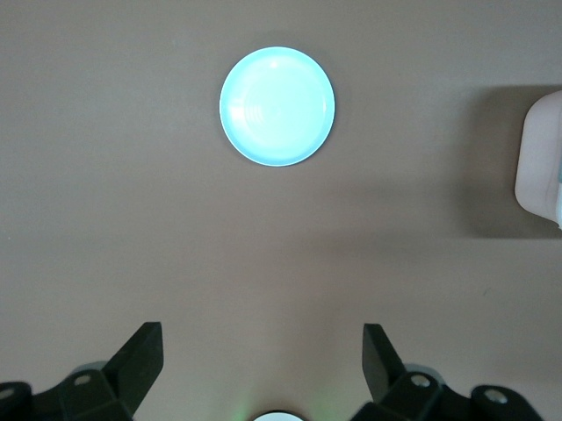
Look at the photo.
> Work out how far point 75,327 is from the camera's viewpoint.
653mm
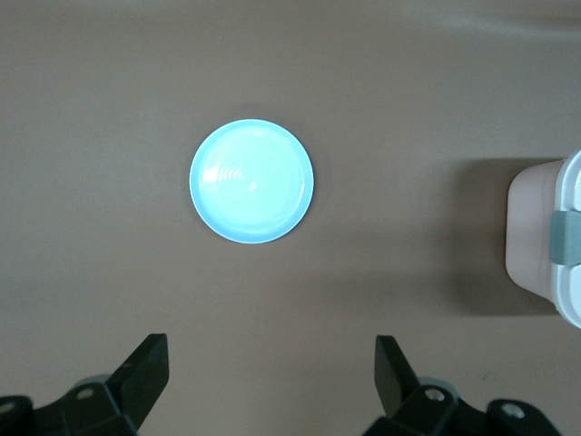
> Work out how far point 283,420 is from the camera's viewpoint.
573mm
